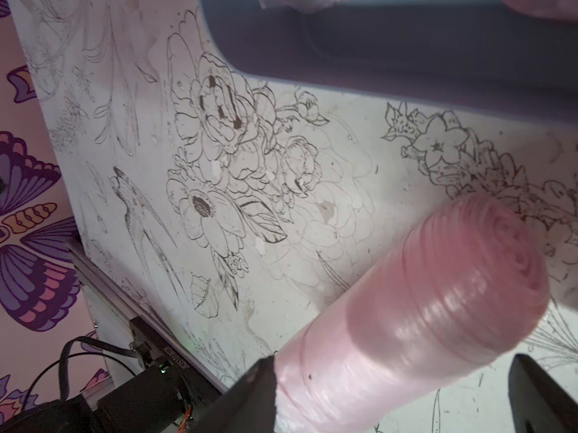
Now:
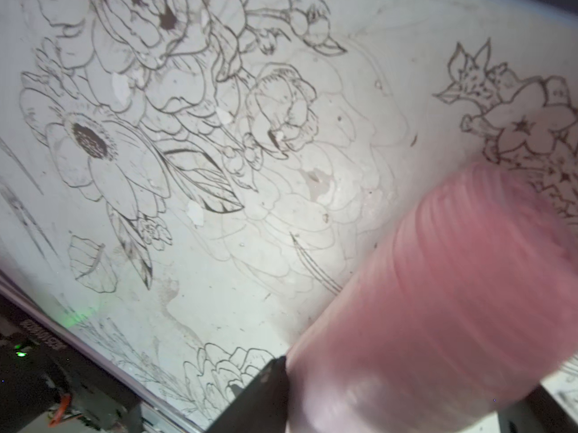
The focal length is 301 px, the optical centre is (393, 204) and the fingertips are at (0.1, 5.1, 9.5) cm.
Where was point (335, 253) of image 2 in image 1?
[345, 261]
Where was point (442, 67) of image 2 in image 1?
[382, 119]
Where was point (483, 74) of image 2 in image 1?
[406, 118]
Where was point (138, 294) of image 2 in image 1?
[231, 315]
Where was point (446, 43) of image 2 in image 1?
[381, 104]
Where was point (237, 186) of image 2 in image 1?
[281, 221]
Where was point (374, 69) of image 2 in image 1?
[345, 128]
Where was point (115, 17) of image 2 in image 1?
[212, 127]
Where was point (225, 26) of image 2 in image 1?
[266, 120]
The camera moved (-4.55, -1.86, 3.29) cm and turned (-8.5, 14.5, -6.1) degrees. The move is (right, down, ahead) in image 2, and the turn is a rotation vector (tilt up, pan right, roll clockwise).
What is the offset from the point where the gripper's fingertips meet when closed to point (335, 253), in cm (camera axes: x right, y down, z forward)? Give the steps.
Same point in image 1: (345, 261)
Lens distortion: small
Without the rotation = (345, 261) rotated by (8.5, -14.5, 6.1) degrees = (259, 208)
Disparity in x = 259 − 335 = -76 px
Pixels from centre = 259 − 393 = -134 px
Depth = (focal length × move right − pixels from centre × move ahead) / disparity = (301 × (-4.55) − (-134) × 3.29) / (-76) = (-1369.55 − (-440.86)) / (-76) = -928.69 / (-76) = 12.2 cm
Right of the camera = (x − centre x) × depth / focal length = (335 − 393) × 12.2 / 301 = -2.4 cm
Down from the camera = (y − centre y) × depth / focal length = (253 − 204) × 12.2 / 301 = 2.0 cm
From the fingertips = (right, down, depth) − fingertips = (-2.4, 2.0, 12.2) − (0.1, 5.1, 9.5) = (-2.5, -3.1, 2.7) cm
Is that point where the fingertips would close? no
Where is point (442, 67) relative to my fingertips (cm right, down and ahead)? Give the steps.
Same point in image 1: (382, 119)
Lens distortion: small
Without the rotation = (382, 119) rotated by (8.5, -14.5, 6.1) degrees = (313, 58)
Disparity in x = 313 − 442 = -129 px
Pixels from centre = 313 − 393 = -80 px
Depth = (focal length × move right − pixels from centre × move ahead) / disparity = (301 × (-4.55) − (-80) × 3.29) / (-129) = (-1369.55 − (-263.2)) / (-129) = -1106.35 / (-129) = 8.6 cm
Right of the camera ≈ 1.4 cm
Down from the camera ≈ -3.7 cm
From the fingertips = (right, down, depth) − fingertips = (1.4, -3.7, 8.6) − (0.1, 5.1, 9.5) = (1.3, -8.8, -0.9) cm
Is that point where the fingertips would close? no
